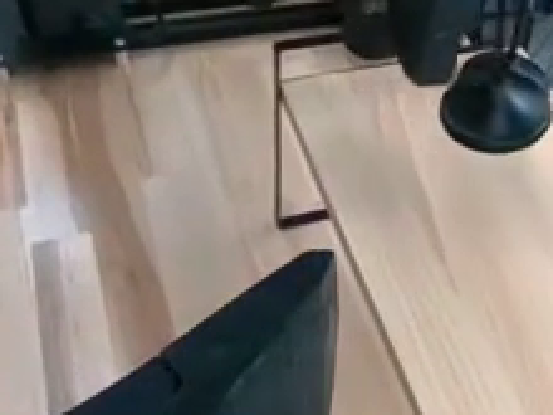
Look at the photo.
**Question:** I want to know how far point (69, 104) is from the camera. (in cm) Round it. Return JSON.
**Answer:** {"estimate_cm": 78}

**Question:** Tell me which of point (312, 164) and point (177, 36) is more distant from the lens. Return JSON.
**Answer:** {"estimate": "point (177, 36)"}

**Question:** Distance of point (343, 257) from the lens (cm)? Round it. Return JSON.
**Answer:** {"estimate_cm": 66}

**Question:** Point (421, 247) is how far from the camera (cm)? Round it. Return JSON.
**Answer:** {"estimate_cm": 49}

